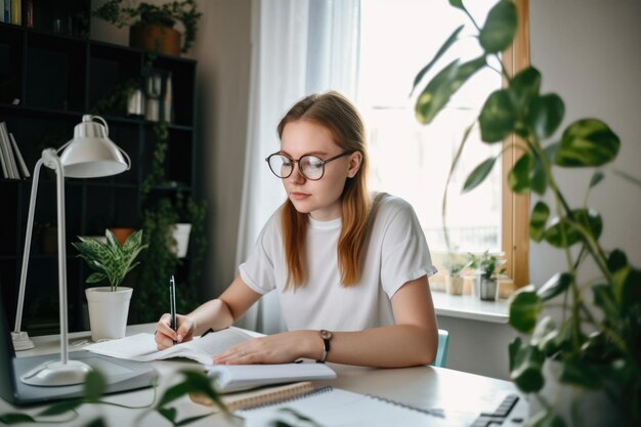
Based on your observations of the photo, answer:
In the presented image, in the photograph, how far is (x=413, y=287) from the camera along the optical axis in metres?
1.53

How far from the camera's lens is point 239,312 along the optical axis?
1.89 m

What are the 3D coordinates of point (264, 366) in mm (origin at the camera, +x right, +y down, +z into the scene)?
(-111, 304, 1149)

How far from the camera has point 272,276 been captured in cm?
193

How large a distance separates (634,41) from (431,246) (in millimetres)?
1326

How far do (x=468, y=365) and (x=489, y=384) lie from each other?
150 centimetres

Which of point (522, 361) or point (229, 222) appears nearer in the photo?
point (522, 361)

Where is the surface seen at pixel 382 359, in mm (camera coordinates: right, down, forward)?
(142, 336, 1322)

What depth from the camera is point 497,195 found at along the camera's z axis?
111 inches

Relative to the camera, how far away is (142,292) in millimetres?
3104

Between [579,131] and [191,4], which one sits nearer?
[579,131]

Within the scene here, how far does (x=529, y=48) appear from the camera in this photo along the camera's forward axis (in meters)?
2.46

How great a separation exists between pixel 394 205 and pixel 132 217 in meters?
2.10

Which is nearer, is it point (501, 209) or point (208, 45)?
point (501, 209)

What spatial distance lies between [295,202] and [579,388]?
4.05ft

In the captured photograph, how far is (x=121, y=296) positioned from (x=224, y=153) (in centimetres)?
208

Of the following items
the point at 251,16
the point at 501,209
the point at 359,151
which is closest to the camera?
the point at 359,151

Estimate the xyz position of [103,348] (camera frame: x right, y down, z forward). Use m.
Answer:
(-0.54, 0.34, 1.43)

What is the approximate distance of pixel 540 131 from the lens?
0.52 meters

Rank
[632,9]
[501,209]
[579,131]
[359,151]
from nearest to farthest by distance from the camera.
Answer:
[579,131], [359,151], [632,9], [501,209]

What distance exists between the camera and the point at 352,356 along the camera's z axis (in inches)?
51.9

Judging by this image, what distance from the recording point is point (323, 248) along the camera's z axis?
182cm

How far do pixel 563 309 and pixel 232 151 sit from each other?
10.0ft
